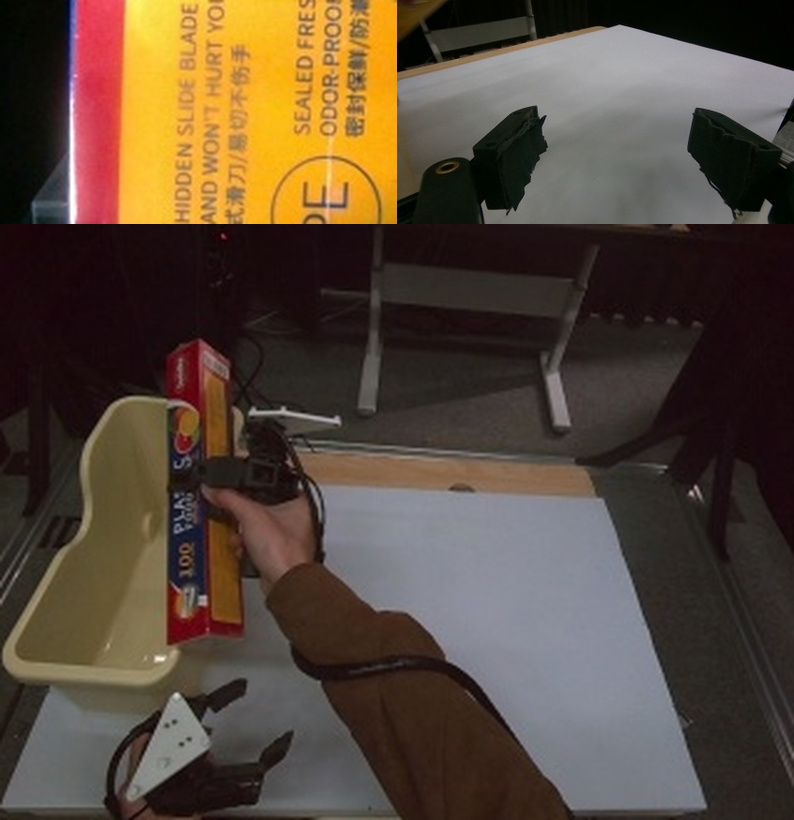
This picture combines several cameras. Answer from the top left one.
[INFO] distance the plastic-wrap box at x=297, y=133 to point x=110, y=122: 1 inch
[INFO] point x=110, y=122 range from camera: 3 inches
